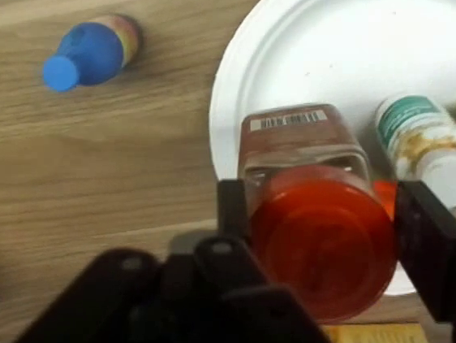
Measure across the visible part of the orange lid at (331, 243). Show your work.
True size ≈ 4.3 cm
Edge pixels: (267, 185), (383, 290)
Apparent size = sqrt((383 - 267)^2 + (290 - 185)^2) = 156 px
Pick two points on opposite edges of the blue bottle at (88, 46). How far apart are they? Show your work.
True size ≈ 3.2 cm
Edge pixels: (81, 24), (100, 83)
Apparent size = sqrt((100 - 81)^2 + (83 - 24)^2) = 62 px
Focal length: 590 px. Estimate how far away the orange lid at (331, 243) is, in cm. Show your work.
Distance = focal length * true size / apparent size = 590 * 4.3 / 156 = 16.3 cm
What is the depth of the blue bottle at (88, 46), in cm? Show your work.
Distance = focal length * true size / apparent size = 590 * 3.2 / 62 = 30.5 cm
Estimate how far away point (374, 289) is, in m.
0.164
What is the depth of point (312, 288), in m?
0.165
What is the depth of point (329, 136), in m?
0.203
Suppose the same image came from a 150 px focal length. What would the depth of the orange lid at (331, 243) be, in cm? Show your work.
Distance = focal length * true size / apparent size = 150 * 4.3 / 156 = 4.1 cm
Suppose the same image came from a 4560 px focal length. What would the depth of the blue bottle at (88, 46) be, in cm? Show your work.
Distance = focal length * true size / apparent size = 4560 * 3.2 / 62 = 235.4 cm
